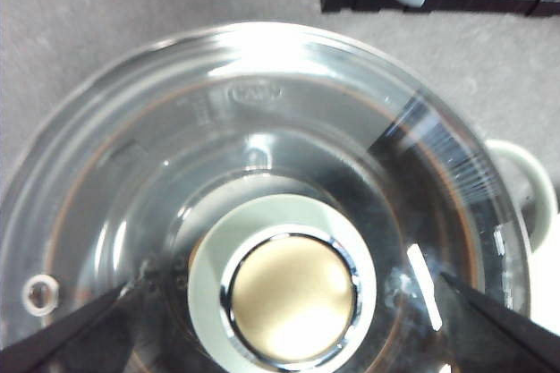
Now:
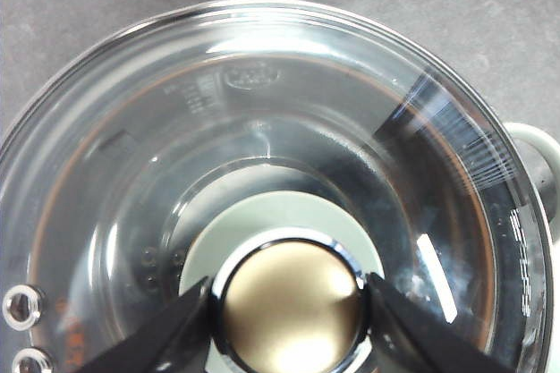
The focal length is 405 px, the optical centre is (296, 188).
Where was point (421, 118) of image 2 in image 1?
[413, 136]
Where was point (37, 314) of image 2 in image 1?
[55, 302]
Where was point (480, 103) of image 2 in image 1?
[463, 120]
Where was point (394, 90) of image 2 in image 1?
[387, 109]
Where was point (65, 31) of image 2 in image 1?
[80, 47]
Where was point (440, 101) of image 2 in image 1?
[430, 120]
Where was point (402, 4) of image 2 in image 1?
[396, 30]
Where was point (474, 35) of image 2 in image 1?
[463, 60]
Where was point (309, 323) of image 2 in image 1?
[305, 305]
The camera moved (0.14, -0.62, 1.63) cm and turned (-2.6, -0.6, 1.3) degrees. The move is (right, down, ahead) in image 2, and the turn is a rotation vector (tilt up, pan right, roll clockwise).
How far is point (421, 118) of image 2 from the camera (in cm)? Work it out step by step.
In image 1: (413, 136)
Lens distortion: small
Corrected for the turn = (413, 136) rotated by (2.6, 0.6, -1.3) degrees = (417, 114)
Disparity in x = 417 − 421 = -4 px, too small to triangulate
Depth ≈ 19.5 cm
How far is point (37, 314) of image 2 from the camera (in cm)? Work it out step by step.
In image 1: (55, 302)
Lens distortion: small
Corrected for the turn = (55, 302) rotated by (2.6, 0.6, -1.3) degrees = (66, 287)
Disparity in x = 66 − 37 = 29 px
Pixels from centre = 66 − 296 = -230 px
Depth = (focal length × move right − pixels from centre × move ahead) ÷ disparity = (405 × 0.14 − (-230) × 1.63) ÷ 29 = (56.7 − (-374.9)) ÷ 29 = 431.6 ÷ 29 = 14.9 cm
